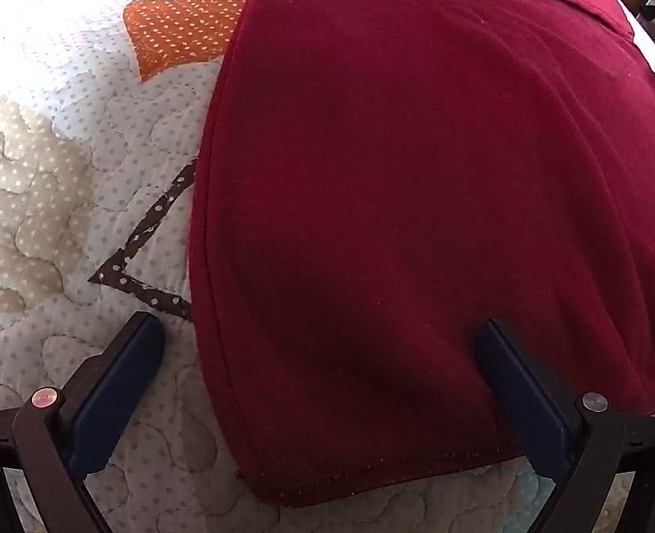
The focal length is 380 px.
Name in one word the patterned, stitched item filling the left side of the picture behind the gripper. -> Quilt
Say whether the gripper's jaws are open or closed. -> The gripper's jaws are open.
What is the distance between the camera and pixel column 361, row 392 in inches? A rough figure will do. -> 4 in, roughly.
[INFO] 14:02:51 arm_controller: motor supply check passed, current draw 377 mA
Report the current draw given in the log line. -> The current draw is 377 mA.
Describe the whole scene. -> A dark red piece of fabric with stitched edges lies on a pale, dotted quilt that has orange and brown patches. Two dark gripper fingers with blue pads reach in from the bottom left and bottom right corners.
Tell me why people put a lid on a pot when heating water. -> A lid traps heat and steam, so the water boils faster and uses less energy.
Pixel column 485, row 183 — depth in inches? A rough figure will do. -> Approximately 5 in.
